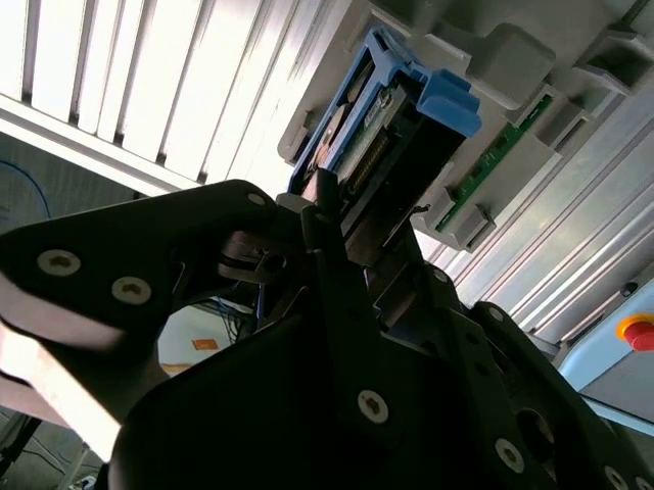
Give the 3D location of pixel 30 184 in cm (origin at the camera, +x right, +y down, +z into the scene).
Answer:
(-97.8, -19.4, 132.4)

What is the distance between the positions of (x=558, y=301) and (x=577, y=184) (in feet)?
0.455

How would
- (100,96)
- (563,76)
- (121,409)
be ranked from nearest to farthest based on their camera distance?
(121,409)
(563,76)
(100,96)

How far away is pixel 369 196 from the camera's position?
13.7 cm

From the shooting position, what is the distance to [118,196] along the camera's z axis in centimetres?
132.9

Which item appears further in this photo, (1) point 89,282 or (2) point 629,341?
(2) point 629,341

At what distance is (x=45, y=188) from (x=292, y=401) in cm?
158.0

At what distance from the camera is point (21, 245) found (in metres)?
0.067

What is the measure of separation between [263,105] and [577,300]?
1.244ft

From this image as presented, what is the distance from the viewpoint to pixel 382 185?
0.134 meters

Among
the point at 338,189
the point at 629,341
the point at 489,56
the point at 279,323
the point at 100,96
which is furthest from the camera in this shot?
the point at 629,341

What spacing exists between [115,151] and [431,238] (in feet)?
1.006

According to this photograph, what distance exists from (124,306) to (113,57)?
33.0cm

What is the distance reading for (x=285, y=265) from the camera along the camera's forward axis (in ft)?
0.366

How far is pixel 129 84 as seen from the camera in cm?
33.2

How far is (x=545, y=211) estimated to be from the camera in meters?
0.375

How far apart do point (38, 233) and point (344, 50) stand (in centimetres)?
28.0

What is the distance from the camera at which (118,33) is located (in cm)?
31.1

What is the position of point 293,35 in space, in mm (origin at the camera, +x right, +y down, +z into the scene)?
(-24, -158, 306)

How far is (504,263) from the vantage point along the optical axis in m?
0.408

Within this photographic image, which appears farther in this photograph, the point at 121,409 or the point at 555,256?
the point at 555,256

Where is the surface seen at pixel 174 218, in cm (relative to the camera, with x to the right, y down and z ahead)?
(-3.4, -0.5, 8.9)

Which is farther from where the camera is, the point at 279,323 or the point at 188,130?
the point at 188,130
